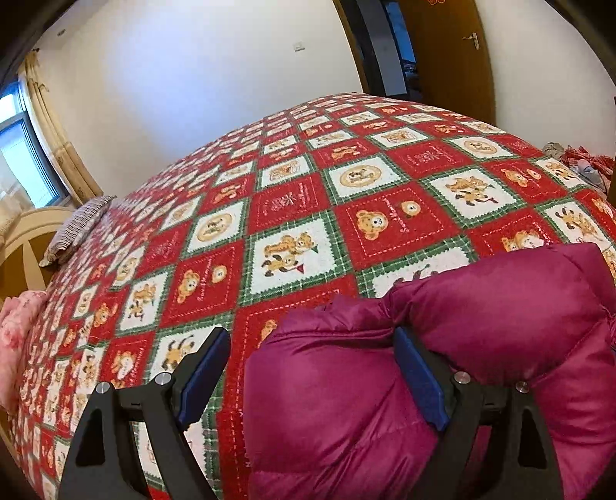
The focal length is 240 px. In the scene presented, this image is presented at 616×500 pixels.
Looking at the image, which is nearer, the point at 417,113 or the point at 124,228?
the point at 417,113

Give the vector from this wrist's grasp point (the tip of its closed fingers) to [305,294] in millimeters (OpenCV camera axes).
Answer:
(-2, -14, 29)

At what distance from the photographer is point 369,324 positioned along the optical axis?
0.116 metres

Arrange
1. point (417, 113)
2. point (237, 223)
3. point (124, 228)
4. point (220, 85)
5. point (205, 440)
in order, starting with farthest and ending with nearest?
1. point (220, 85)
2. point (124, 228)
3. point (417, 113)
4. point (237, 223)
5. point (205, 440)

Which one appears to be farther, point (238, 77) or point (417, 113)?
point (238, 77)

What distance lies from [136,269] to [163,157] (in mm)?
1684

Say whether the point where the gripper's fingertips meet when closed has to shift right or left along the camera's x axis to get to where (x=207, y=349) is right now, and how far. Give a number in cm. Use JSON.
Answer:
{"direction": "left", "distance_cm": 4.3}

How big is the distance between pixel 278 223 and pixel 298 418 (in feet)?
0.603

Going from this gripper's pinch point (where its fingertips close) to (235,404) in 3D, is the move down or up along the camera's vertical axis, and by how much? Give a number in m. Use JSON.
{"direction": "down", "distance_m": 0.046}

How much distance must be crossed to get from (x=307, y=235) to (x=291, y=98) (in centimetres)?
177.1

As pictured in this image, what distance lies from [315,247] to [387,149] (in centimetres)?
20.1

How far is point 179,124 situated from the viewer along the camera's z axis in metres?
1.349

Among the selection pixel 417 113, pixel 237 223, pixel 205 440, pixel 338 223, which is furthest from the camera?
pixel 417 113

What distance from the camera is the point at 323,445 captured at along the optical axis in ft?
0.247

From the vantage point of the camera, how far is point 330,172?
277 millimetres

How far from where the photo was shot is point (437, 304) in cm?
9.4

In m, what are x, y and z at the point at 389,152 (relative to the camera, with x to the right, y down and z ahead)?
(0.106, -0.147, 0.278)

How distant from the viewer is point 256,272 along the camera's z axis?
0.625 ft

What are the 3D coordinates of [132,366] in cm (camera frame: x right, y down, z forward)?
(-16.1, 9.3, 15.8)

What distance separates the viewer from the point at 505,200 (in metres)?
0.159

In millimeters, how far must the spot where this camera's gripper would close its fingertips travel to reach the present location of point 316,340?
18

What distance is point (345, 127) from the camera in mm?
419

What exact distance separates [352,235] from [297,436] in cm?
14.7

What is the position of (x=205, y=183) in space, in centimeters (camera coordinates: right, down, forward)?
(-21.4, -16.6, 43.7)

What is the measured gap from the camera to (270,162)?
0.381m

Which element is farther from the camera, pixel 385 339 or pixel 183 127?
pixel 183 127

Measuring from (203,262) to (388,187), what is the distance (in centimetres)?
20.2
